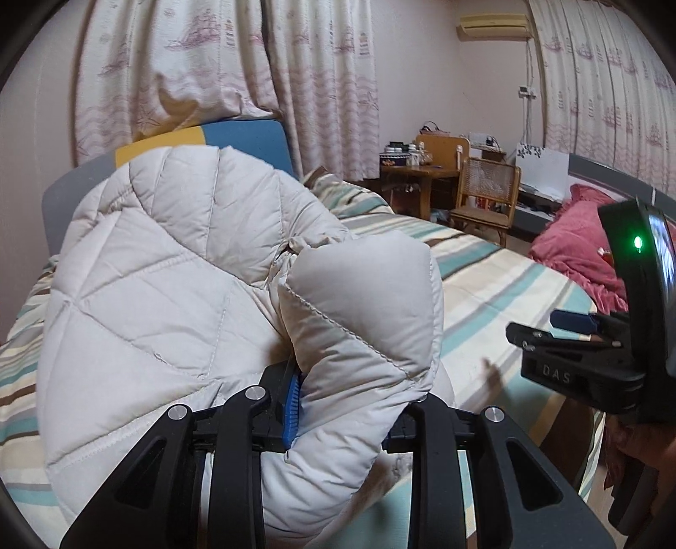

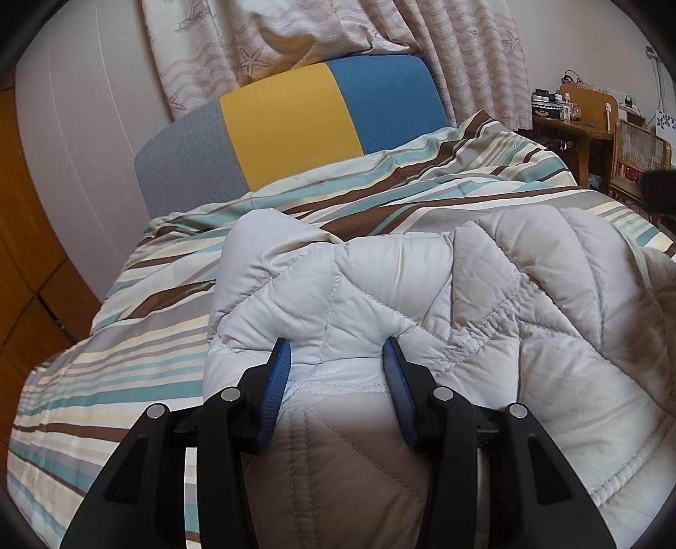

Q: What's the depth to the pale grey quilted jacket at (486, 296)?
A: 10.3 cm, roughly.
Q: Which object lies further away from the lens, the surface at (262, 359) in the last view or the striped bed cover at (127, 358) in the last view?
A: My answer is the striped bed cover at (127, 358) in the last view.
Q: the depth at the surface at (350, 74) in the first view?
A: Approximately 111.9 cm.
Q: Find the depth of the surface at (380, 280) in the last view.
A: Close to 11.9 cm.
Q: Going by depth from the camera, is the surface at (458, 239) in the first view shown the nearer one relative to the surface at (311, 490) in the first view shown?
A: No.
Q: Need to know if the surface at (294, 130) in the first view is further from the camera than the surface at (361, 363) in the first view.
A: Yes.
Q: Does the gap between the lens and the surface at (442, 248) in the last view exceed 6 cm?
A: Yes.
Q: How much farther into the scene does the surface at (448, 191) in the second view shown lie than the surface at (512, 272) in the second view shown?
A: Approximately 34.1 cm.
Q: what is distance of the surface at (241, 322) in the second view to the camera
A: Estimated at 12.3 cm.
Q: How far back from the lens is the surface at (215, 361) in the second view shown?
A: Its depth is about 11.9 cm.
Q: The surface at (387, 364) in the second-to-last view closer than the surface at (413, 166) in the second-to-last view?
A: Yes.
